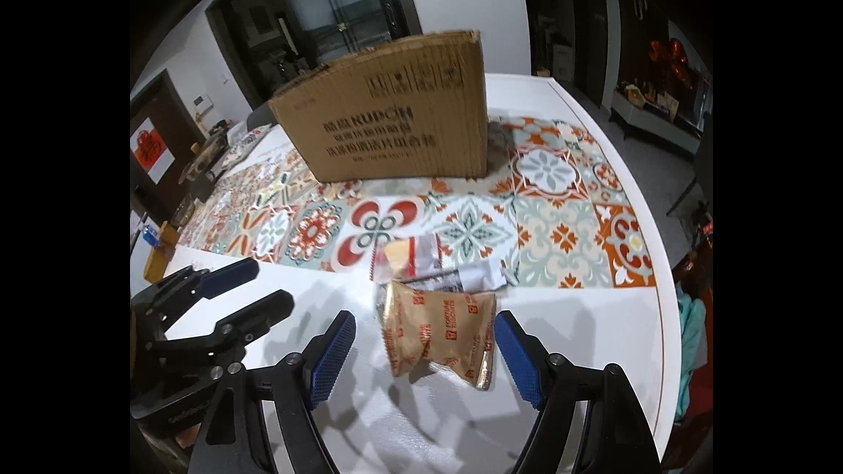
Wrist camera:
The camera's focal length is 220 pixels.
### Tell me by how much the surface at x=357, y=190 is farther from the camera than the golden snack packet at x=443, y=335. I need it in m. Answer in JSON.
{"answer_m": 0.144}

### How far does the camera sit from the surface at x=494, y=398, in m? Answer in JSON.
{"answer_m": 0.129}

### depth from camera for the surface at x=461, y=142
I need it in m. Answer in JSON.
{"answer_m": 0.196}

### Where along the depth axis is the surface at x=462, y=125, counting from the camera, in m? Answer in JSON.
{"answer_m": 0.177}

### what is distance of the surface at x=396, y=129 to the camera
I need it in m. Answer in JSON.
{"answer_m": 0.195}

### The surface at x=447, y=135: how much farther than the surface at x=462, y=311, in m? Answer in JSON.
{"answer_m": 0.052}

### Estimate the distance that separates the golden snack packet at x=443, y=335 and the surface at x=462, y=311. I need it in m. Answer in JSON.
{"answer_m": 0.021}

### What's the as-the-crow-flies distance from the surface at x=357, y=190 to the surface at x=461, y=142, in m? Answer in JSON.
{"answer_m": 0.144}

